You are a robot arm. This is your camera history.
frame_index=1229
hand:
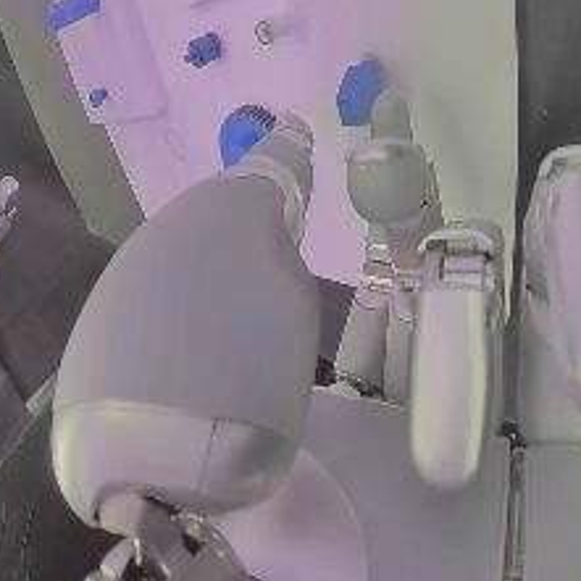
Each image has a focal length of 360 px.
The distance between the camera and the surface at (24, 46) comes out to 41 centimeters.
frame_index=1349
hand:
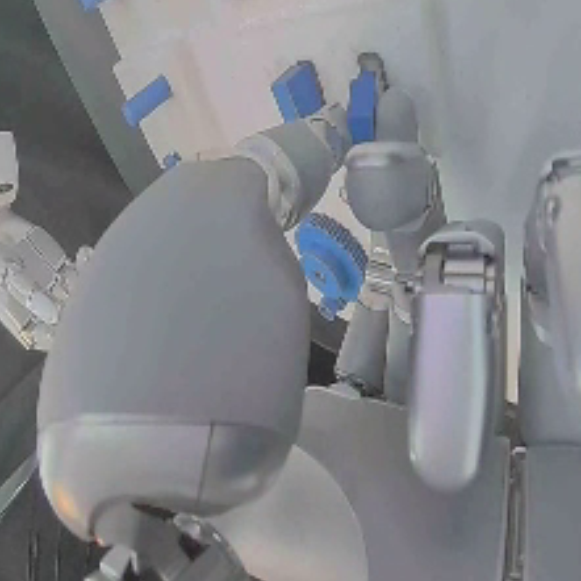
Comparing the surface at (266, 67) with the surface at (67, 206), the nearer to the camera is the surface at (266, 67).
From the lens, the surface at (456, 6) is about 9 centimeters away.
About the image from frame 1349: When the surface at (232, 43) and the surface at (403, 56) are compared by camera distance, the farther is the surface at (232, 43).
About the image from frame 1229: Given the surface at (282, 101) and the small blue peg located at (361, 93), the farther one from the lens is the surface at (282, 101).
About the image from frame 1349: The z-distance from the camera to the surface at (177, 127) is 27 centimeters.
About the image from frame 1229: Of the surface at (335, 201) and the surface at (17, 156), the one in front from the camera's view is the surface at (335, 201).
